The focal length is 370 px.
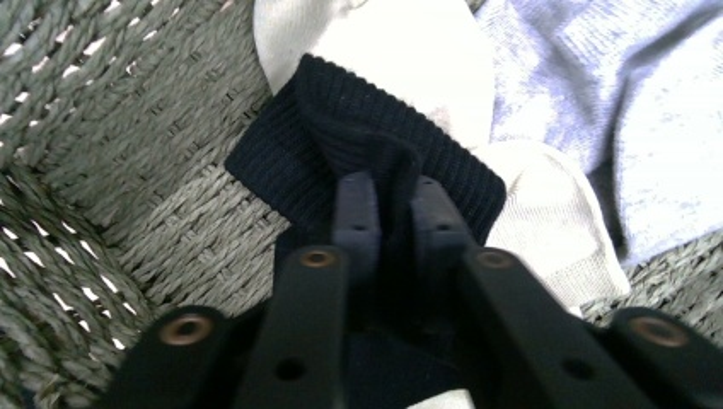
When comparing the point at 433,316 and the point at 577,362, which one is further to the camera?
the point at 433,316

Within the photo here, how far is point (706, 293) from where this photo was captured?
0.154 metres

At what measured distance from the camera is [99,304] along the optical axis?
12.3cm

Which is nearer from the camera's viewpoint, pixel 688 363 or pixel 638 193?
pixel 688 363

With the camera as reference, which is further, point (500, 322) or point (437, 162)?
point (437, 162)

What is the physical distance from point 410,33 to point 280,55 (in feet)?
0.157

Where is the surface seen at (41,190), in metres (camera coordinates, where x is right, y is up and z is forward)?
(-0.118, 0.005, 0.136)

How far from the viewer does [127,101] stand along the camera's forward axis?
14.2 centimetres

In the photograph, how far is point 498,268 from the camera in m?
0.073

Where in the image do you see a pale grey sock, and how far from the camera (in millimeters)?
(614, 111), 115 millimeters

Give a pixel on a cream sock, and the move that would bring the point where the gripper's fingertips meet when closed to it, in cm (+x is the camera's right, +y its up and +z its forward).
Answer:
(410, 51), offset (0.7, 6.0, 1.8)

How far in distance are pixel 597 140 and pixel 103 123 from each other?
0.587ft

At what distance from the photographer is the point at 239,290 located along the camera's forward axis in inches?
5.93

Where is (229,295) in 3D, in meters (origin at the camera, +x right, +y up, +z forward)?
(-0.053, -0.038, 0.150)

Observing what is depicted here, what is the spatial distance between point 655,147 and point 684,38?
0.103 ft

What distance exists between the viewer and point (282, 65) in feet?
0.449

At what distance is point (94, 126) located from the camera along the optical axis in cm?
14.2

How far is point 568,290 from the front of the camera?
136 millimetres

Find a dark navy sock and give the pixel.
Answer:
(358, 144)

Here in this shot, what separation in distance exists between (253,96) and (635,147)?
5.23 inches
